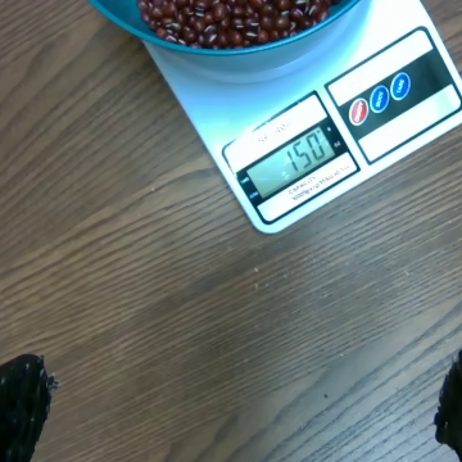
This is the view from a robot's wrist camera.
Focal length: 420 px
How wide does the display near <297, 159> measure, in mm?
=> 20
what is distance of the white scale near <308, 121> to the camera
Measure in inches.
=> 9.9
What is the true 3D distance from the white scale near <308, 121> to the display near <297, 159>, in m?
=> 0.024
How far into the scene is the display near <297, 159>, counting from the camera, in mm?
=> 256
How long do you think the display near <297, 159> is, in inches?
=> 2.1
